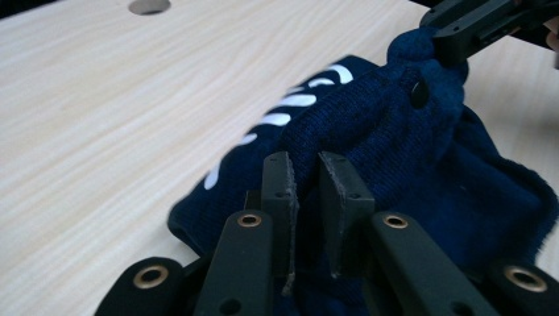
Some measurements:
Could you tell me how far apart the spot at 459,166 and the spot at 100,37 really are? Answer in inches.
14 inches

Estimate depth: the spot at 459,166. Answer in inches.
8 inches

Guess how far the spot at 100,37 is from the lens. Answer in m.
0.30 meters

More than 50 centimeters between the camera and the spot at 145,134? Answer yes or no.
No

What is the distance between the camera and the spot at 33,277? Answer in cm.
16 centimeters

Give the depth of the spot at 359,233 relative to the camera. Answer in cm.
7 centimeters

